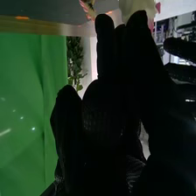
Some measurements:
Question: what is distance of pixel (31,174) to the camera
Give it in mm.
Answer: roughly 1150 mm

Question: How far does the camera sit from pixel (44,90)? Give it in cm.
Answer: roughly 121 cm

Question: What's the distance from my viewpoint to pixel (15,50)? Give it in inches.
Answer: roughly 38 in

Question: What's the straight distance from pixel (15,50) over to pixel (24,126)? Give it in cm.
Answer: roughly 45 cm

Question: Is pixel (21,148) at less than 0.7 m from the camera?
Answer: no

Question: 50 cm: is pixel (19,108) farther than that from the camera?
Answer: yes

